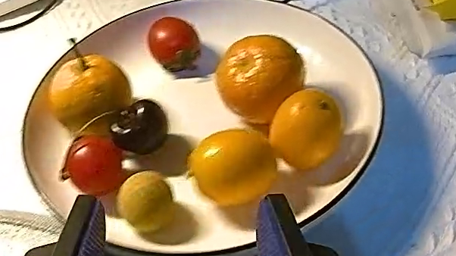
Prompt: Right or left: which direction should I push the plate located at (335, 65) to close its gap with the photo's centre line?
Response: Left.

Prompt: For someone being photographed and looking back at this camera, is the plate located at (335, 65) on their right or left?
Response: Left.

